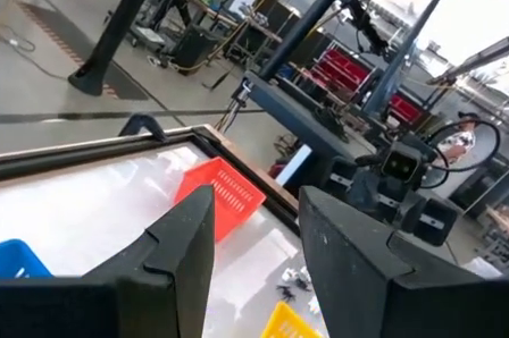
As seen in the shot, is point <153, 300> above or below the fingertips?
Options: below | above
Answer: below
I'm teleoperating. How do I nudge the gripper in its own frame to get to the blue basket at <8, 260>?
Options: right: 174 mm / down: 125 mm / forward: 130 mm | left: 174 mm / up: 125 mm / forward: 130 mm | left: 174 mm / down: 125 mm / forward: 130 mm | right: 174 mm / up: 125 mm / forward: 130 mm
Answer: left: 174 mm / down: 125 mm / forward: 130 mm
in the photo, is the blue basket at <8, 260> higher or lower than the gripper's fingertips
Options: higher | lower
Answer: lower
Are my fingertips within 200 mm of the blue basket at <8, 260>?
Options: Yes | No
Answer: No
